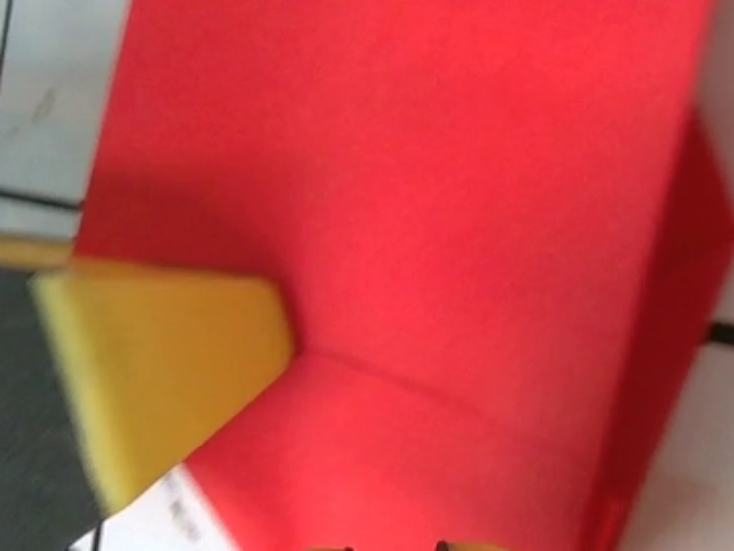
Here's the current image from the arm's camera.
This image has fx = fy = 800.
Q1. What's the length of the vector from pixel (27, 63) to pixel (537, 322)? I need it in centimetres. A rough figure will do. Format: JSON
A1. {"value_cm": 22}

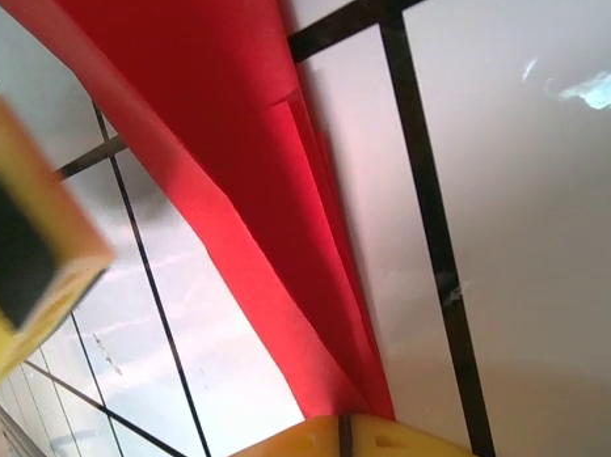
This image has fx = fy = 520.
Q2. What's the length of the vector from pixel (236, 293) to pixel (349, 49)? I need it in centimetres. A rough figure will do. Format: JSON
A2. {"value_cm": 5}

